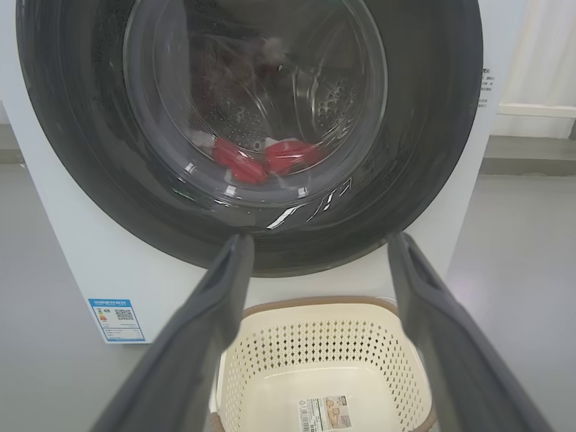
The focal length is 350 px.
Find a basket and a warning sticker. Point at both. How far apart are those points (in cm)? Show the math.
Basket: at (322, 380), depth ≈ 56.4 cm
Warning sticker: at (324, 416), depth ≈ 51.4 cm
Gap across the image ≈ 2.7 cm
Depth gap = 56.4 - 51.4 = 5.0 cm
Distance = √(gap across the image² + depth gap²) = √(2.7² + 5.0²) = 5.7 cm
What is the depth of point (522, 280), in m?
0.798
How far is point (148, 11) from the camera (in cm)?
36.3
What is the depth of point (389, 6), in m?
0.338
